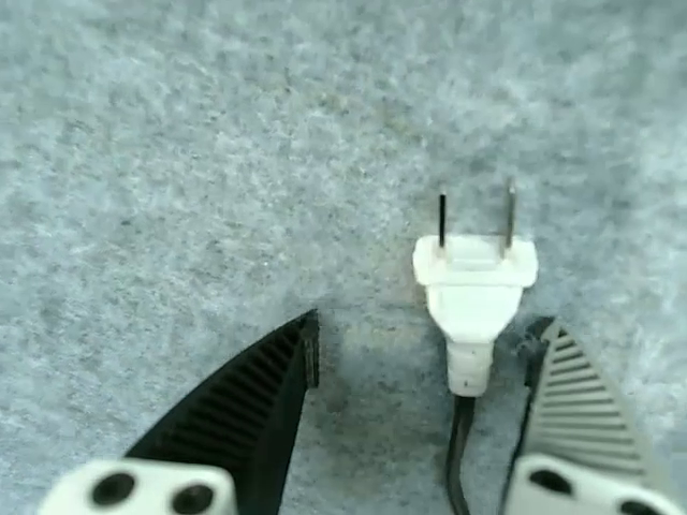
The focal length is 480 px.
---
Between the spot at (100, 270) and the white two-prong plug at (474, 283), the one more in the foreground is the white two-prong plug at (474, 283).
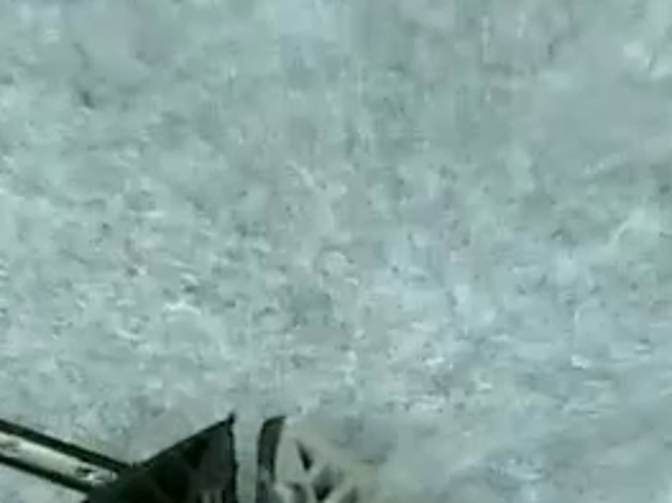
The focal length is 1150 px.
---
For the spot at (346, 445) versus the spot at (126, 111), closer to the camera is the spot at (126, 111).
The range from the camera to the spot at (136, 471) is 0.117 m.
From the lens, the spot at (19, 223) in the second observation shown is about 0.130 m away.
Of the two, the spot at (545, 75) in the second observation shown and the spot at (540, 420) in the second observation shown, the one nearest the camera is the spot at (545, 75) in the second observation shown.
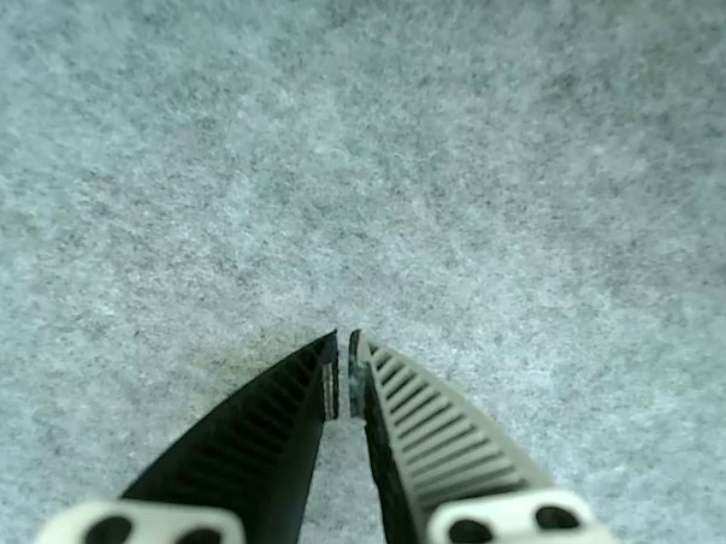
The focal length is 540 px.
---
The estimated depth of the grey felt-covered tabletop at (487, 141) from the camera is 0.118 m.
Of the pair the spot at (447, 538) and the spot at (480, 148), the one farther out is the spot at (480, 148).
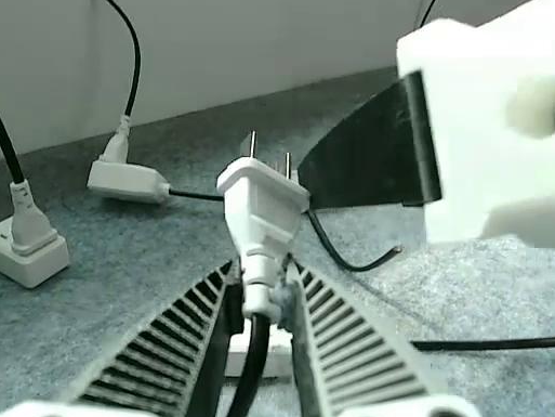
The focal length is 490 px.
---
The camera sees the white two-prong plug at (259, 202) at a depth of 0.129 m.
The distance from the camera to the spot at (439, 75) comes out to 0.085 m.
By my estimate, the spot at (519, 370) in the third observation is 0.145 m from the camera.
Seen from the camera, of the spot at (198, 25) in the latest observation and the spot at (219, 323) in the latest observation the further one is the spot at (198, 25) in the latest observation.
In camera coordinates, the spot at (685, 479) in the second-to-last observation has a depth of 0.160 m.
